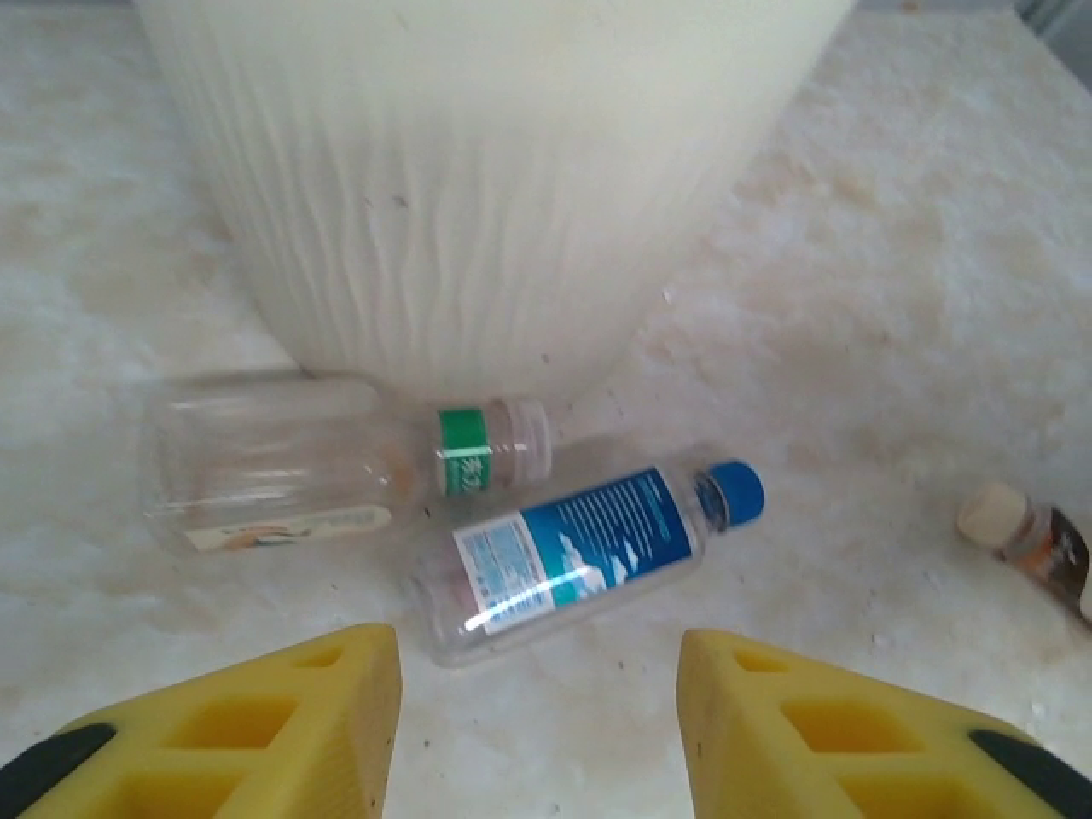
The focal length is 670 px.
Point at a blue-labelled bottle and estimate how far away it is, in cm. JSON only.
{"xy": [580, 546], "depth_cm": 26.1}
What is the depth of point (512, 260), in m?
0.215
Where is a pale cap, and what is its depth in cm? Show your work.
Position in the image: (992, 514)
Opposite edges: (977, 544), (1007, 485)
Span in pixels = sqrt((1007 - 977)**2 + (544 - 485)**2) = 66 px
True span ~ 3.4 cm
Depth = focal length * true span / span in pixels = 670 * 3.4 / 66 = 34.5 cm
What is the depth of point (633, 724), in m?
0.286
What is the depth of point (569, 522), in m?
0.264
